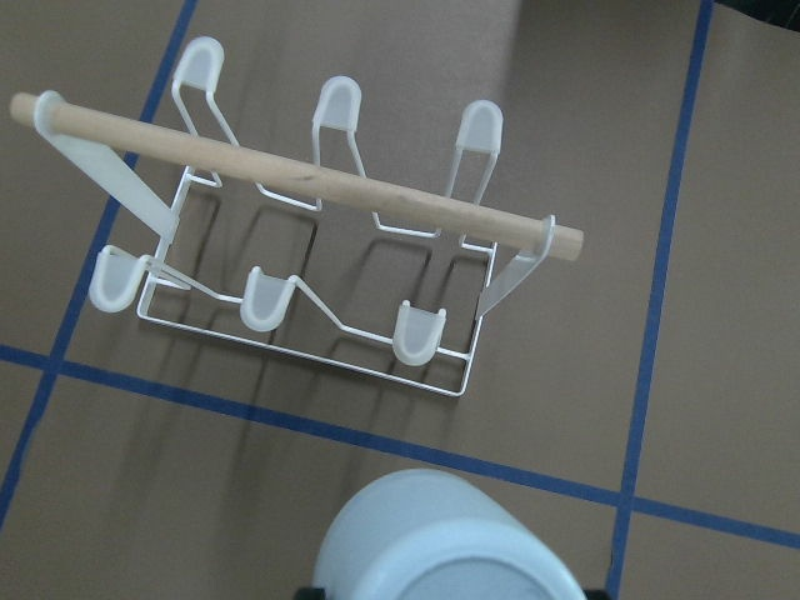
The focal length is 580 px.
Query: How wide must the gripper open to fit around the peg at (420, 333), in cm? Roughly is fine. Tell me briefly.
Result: The estimated width of the peg at (420, 333) is 2 cm.
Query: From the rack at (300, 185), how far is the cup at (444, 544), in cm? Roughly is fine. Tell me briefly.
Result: The rack at (300, 185) and the cup at (444, 544) sit about 16 cm from each other.
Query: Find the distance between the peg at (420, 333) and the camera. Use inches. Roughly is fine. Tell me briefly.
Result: From the viewpoint of this photo, the peg at (420, 333) is 10 in away.
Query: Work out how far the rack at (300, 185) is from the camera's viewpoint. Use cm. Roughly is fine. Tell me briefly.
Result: The rack at (300, 185) has a depth from the camera of 24 cm.
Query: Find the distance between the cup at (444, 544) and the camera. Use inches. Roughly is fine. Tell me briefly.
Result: In this image, the depth of the cup at (444, 544) is roughly 6 in.
